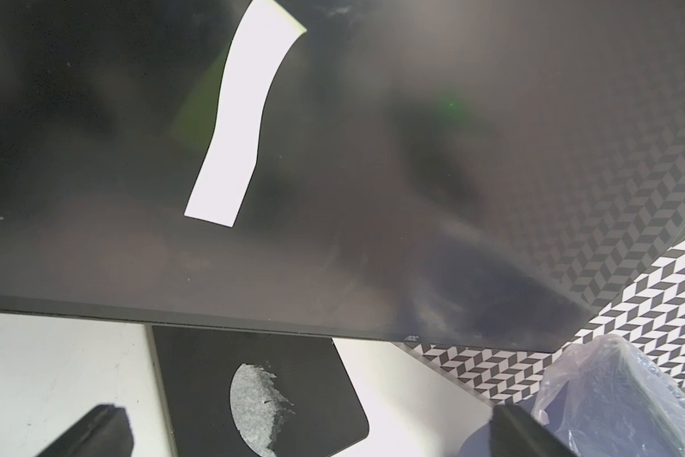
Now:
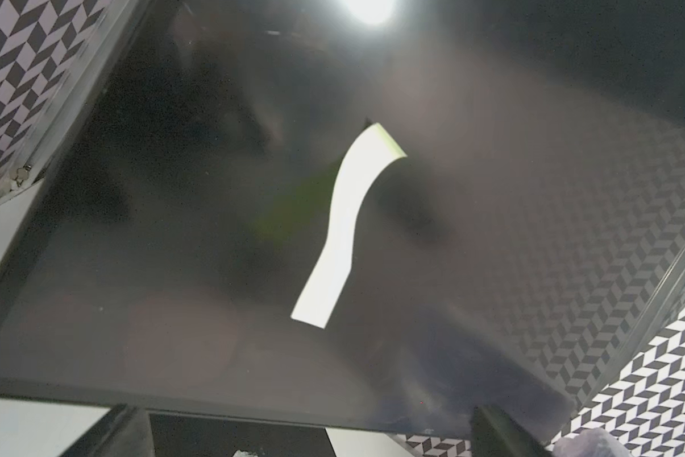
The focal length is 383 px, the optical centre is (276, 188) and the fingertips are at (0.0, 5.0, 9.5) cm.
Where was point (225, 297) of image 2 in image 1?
[143, 206]
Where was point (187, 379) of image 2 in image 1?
[126, 289]
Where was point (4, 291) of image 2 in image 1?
out of view
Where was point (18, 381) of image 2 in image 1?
out of view
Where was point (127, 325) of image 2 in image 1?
[41, 236]
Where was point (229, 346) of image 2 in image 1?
[162, 256]
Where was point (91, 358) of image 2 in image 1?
[14, 269]
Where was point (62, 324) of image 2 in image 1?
out of view
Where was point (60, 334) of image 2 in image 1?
out of view
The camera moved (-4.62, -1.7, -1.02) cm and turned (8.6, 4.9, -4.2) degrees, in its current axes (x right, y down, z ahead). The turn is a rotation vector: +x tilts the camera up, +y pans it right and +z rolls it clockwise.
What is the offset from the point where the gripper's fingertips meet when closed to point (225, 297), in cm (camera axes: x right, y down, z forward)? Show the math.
Same point in image 1: (143, 206)
Lens distortion: small
Without the rotation = (143, 206) rotated by (-8.6, -4.9, 4.2) degrees = (99, 254)
Shift in x = 99 − 225 = -126 px
Pixels from centre = 99 − 276 = -177 px
Depth = (focal length × move right − pixels from centre × move ahead) ÷ shift = (383 × (-4.62) − (-177) × (-1.02)) ÷ (-126) = (-1769.46 − 180.54) ÷ (-126) = -1950 ÷ (-126) = 15.5 cm
Right of the camera ≈ -2.1 cm
Down from the camera ≈ 4.1 cm
From the fingertips = (right, down, depth) − fingertips = (-2.1, 4.1, 15.5) − (0.0, 5.0, 9.5) = (-2.1, -0.9, 6.0) cm
Would the fingertips close on that exact spot? no
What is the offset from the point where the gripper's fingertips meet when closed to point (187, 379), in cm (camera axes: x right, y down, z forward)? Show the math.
Same point in image 1: (126, 289)
Lens distortion: small
Without the rotation = (126, 289) rotated by (-8.6, -4.9, 4.2) degrees = (68, 345)
Shift in x = 68 − 187 = -119 px
Pixels from centre = 68 − 276 = -208 px
Depth = (focal length × move right − pixels from centre × move ahead) ÷ shift = (383 × (-4.62) − (-208) × (-1.02)) ÷ (-119) = (-1769.46 − 212.16) ÷ (-119) = -1981.62 ÷ (-119) = 16.7 cm
Right of the camera ≈ -3.9 cm
Down from the camera ≈ 7.7 cm
From the fingertips = (right, down, depth) − fingertips = (-3.9, 7.7, 16.7) − (0.0, 5.0, 9.5) = (-3.9, 2.7, 7.2) cm
Would the fingertips close on that exact spot? no
